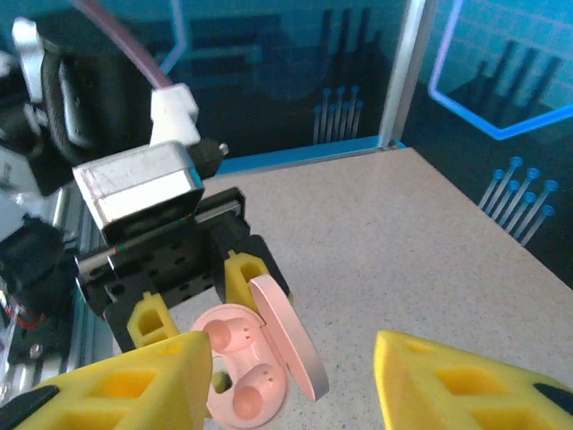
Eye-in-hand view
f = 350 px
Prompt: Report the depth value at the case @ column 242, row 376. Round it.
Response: about 0.16 m

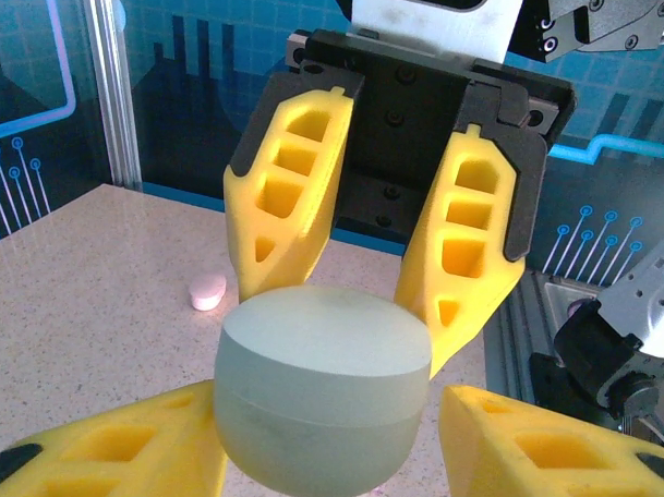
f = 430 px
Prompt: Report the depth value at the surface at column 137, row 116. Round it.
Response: about 0.77 m

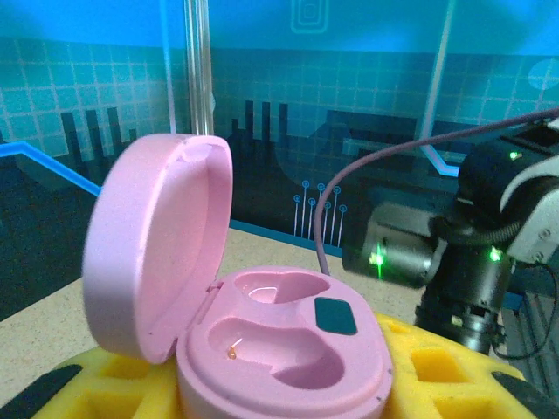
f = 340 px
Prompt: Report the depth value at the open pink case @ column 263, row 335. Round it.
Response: about 0.07 m

